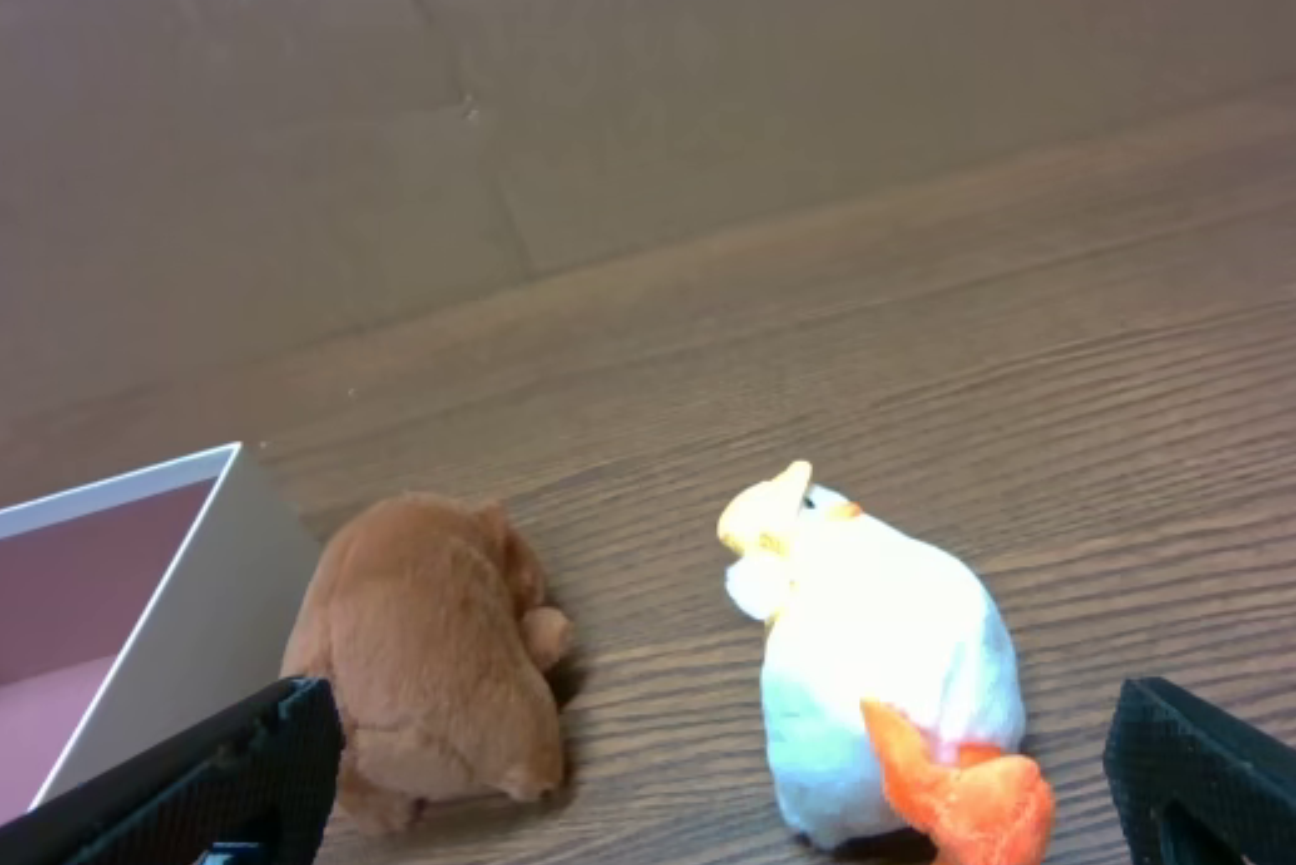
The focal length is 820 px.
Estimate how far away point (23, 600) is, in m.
0.358
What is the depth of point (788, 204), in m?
0.608
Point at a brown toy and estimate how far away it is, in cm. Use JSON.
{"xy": [432, 640], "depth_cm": 24.7}
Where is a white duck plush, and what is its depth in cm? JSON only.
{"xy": [873, 605], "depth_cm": 21.3}
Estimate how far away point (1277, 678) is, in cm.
24.6
